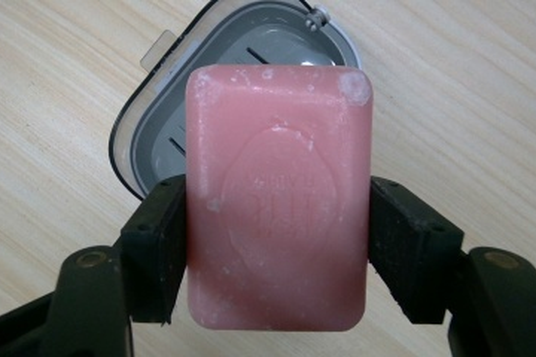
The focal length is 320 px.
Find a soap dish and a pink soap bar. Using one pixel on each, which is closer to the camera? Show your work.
Soap dish: pixel (243, 31), depth ≈ 19.1 cm
Pink soap bar: pixel (277, 150), depth ≈ 8.4 cm
Comparison: 8.4 < 19.1
Closer to the camera: pink soap bar
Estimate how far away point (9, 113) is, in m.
0.224
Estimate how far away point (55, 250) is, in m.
0.231
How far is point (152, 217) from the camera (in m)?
0.076
